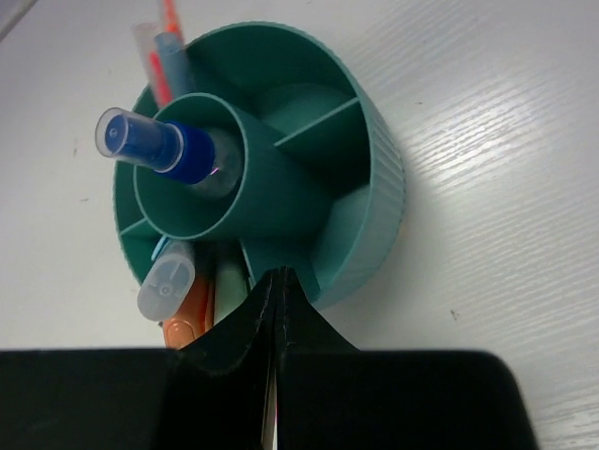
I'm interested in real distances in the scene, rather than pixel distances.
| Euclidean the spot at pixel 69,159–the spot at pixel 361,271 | 325 millimeters |
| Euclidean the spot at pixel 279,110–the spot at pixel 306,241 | 76 millimeters |
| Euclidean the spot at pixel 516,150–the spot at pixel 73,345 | 387 millimeters |
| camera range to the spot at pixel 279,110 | 228 millimeters |
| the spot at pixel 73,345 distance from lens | 361 millimeters |
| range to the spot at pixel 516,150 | 220 millimeters |
